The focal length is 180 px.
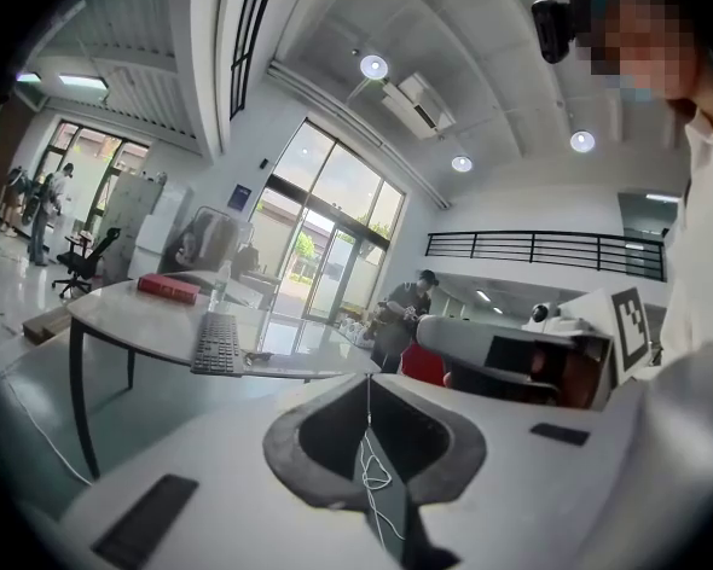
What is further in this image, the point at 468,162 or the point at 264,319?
the point at 468,162

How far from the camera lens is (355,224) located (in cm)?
460.3

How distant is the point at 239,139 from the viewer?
2649mm

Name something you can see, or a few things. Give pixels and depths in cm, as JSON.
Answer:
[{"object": "keyboard", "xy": [215, 342], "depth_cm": 45.2}]

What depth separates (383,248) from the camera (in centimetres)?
520.8

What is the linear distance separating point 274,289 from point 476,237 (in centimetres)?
520.9

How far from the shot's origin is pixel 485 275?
12.709ft

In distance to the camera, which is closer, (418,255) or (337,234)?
(337,234)

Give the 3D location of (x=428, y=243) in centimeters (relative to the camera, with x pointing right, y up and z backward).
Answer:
(238.4, 139.6, -575.8)

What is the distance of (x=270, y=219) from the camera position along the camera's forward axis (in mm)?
3607

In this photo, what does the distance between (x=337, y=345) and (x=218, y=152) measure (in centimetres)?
386.7

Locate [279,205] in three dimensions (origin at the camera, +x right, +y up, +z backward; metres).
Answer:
(-1.680, 1.724, -3.679)

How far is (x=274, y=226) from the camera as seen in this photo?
3.684 m

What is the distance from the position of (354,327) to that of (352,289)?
1239 mm

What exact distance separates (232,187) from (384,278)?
4108 millimetres

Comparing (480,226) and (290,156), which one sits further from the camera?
(480,226)

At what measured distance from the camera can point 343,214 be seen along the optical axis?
172.69 inches

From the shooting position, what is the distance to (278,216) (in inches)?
145.55
